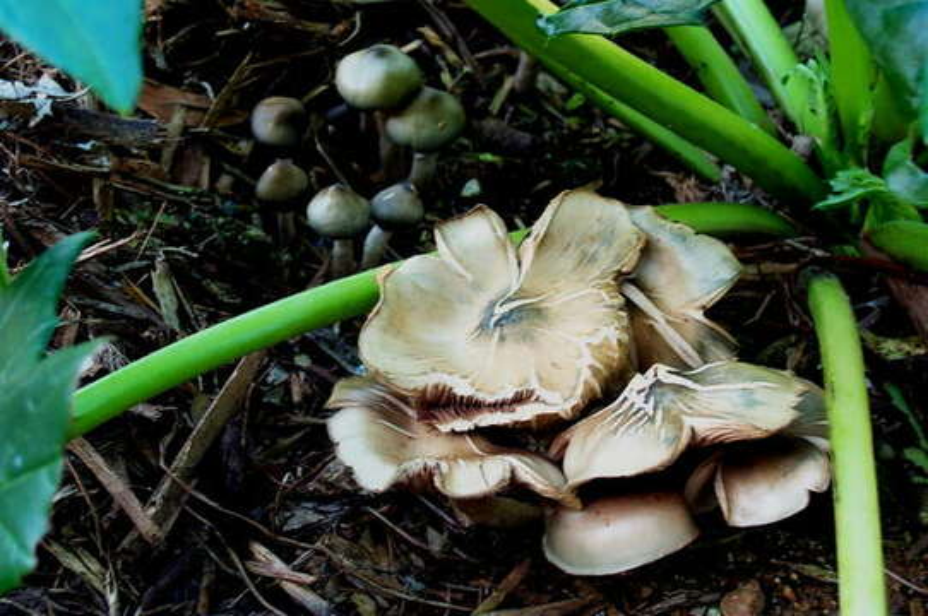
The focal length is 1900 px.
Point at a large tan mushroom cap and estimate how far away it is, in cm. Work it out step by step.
Pixel: (509, 317)
Edge pixels: (382, 379), (639, 248)
Apparent size = √((639 − 382)² + (379 − 248)²) = 288 px
Physical size ≈ 7.2 cm
Distance from the camera = focal length × physical size / apparent size = 1900 × 7.2 / 288 = 47.5 cm
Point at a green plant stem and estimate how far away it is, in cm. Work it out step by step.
Pixel: (302, 322)
Edge pixels: (81, 389), (774, 214)
Apparent size = √((774 − 81)² + (389 − 214)²) = 715 px
Physical size ≈ 16.9 cm
Distance from the camera = focal length × physical size / apparent size = 1900 × 16.9 / 715 = 44.9 cm
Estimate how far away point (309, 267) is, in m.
0.588
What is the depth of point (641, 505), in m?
0.455
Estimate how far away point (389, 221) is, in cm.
55.6
